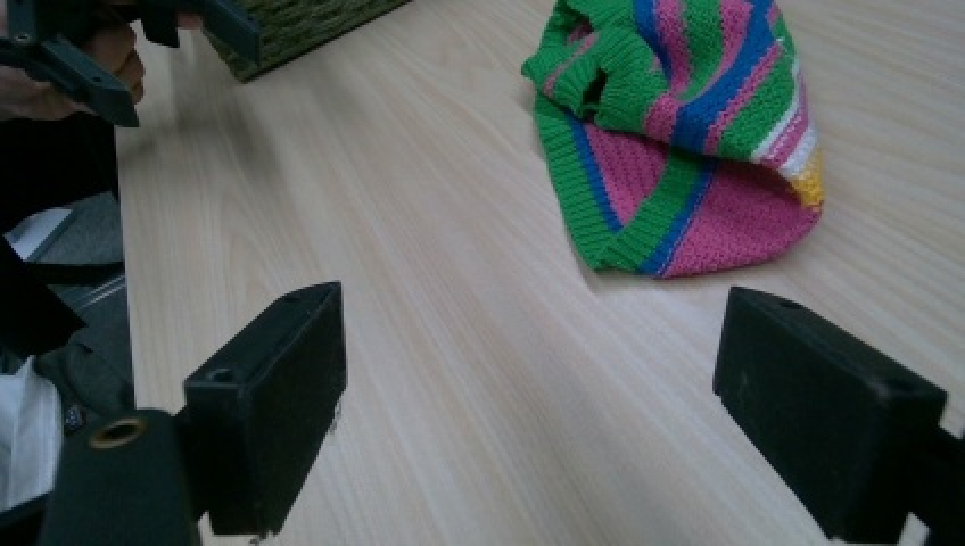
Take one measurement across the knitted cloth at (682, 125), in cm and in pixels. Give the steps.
Physical size ≈ 11.4 cm
Edge pixels: (547, 158), (803, 97)
Size in the image = √((803 - 547)² + (158 - 97)²) = 263 px
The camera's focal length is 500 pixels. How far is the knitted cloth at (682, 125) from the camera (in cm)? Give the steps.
Depth = focal length · physical size / size in the image = 500 · 11.4 / 263 = 21.7 cm
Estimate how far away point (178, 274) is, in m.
0.282
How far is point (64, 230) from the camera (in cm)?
148.0
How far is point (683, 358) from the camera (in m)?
0.188
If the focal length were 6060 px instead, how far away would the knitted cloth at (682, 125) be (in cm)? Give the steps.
Depth = focal length · physical size / size in the image = 6060 · 11.4 / 263 = 262.7 cm
